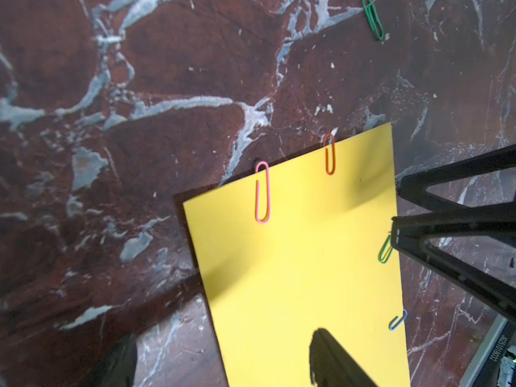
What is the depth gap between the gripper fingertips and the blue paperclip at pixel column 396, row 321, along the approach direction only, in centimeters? The blue paperclip at pixel column 396, row 321: 7.6 cm.
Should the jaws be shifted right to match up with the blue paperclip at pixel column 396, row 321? Yes
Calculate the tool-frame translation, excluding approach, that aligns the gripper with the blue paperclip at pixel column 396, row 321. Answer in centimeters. It's 13.4 cm right and 8.8 cm down.
